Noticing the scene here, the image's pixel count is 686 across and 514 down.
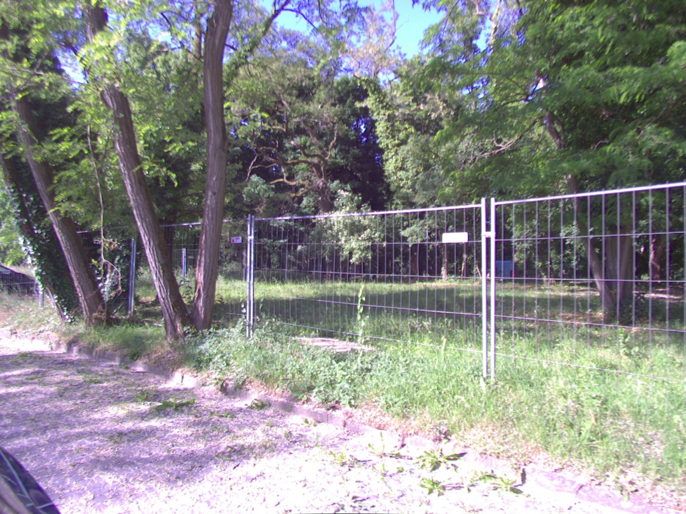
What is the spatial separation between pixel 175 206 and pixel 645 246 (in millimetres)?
28032

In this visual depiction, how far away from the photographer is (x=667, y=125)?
5.95 metres

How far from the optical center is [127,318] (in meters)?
8.12

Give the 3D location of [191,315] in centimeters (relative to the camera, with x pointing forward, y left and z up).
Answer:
(640, 224, -84)

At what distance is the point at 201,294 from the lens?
6.31m

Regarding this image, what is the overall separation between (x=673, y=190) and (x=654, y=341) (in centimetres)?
338

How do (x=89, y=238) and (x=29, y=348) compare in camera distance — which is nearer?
(x=29, y=348)

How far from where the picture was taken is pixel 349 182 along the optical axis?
108ft

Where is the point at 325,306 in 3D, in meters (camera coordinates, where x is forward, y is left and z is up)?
(11.90, 0.48, -1.32)

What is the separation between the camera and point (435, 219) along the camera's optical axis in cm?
2625

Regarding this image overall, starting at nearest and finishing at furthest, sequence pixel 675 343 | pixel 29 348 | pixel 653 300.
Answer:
pixel 675 343 → pixel 29 348 → pixel 653 300

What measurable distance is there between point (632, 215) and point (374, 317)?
525 centimetres

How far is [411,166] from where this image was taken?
22987mm

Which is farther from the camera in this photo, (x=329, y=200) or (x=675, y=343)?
(x=329, y=200)

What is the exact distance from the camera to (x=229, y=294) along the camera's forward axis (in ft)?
54.6

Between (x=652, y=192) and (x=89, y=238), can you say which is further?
(x=89, y=238)

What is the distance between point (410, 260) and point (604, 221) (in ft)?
63.1

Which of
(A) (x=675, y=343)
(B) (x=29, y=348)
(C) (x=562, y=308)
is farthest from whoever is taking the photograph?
(C) (x=562, y=308)

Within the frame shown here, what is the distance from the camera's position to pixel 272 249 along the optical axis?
3457 centimetres

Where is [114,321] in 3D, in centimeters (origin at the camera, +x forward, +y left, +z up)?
(782, 413, -113)

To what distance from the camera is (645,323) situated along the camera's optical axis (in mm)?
7952

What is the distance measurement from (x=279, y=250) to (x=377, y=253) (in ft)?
25.5

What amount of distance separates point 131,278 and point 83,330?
1268mm
